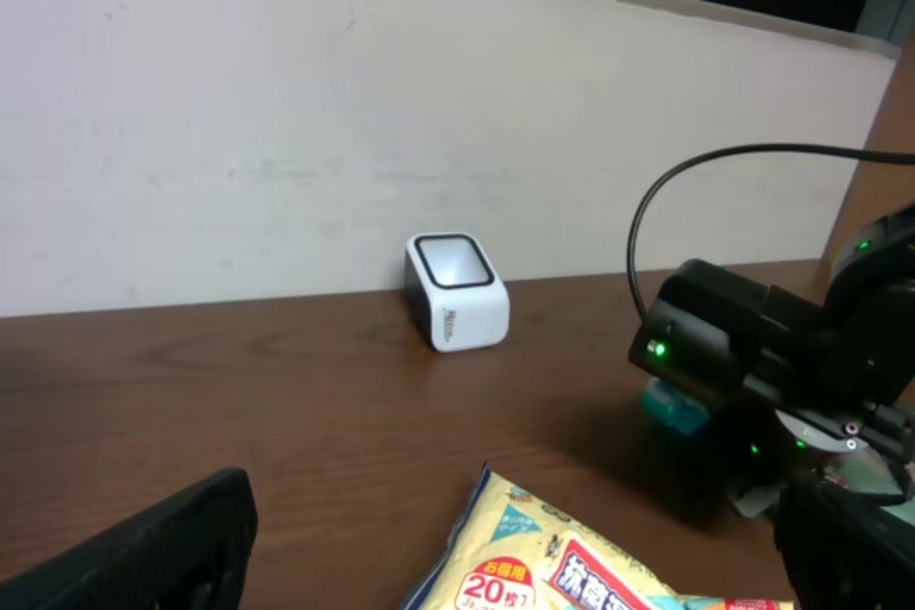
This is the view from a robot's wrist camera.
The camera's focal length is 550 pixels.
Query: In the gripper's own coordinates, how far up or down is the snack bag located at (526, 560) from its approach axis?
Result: 179 millimetres down
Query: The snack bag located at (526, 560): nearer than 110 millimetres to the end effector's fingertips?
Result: no
